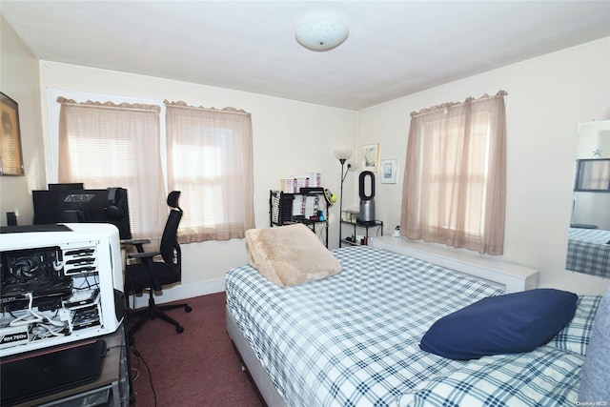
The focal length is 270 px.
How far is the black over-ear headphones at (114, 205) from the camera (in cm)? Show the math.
Edge pixels: (112, 187), (115, 220)
True size: about 22.2 cm
Size in pixels = sqrt((115 - 112)^2 + (220 - 187)^2) = 33 px
Distance = focal length * true size / size in pixels = 270 * 22.2 / 33 = 181.6 cm
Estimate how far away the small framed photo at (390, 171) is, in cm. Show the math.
Edge pixels: (388, 159), (388, 184)
True size: about 33.4 cm
Size in pixels = 184 - 159 = 25 px
Distance = focal length * true size / size in pixels = 270 * 33.4 / 25 = 360.7 cm
